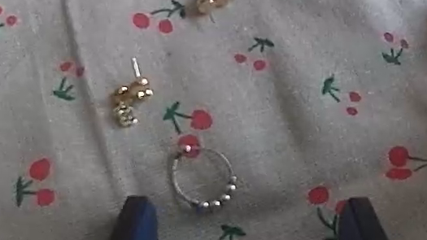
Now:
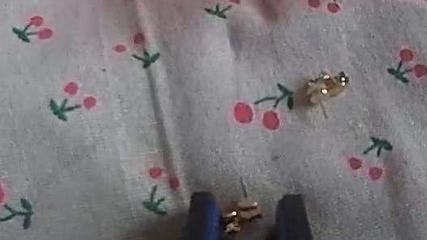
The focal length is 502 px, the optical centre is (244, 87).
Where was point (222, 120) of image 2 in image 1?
[123, 26]
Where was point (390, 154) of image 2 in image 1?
[272, 50]
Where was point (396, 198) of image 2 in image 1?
[279, 84]
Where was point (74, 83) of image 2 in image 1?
out of view
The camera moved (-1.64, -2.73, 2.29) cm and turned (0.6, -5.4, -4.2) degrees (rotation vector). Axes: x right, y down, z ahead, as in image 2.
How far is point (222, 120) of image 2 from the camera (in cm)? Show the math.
In image 1: (123, 26)
Lens distortion: small
Corrected for the turn = (123, 26) rotated by (-0.6, 5.4, 4.2) degrees = (177, 26)
Shift in y = 26 - 120 = -94 px
Pixels from centre = 26 - 87 = -61 px
Depth = (focal length × move down - pixels from centre × move ahead) / shift = (502 × (-2.73) - (-61) × 2.29) / (-94) = (-1370.46 - (-139.69)) / (-94) = -1230.77 / (-94) = 13.1 cm
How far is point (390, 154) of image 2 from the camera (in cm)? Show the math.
In image 1: (272, 50)
Lens distortion: too large to triangulate
Depth ≈ 13.3 cm
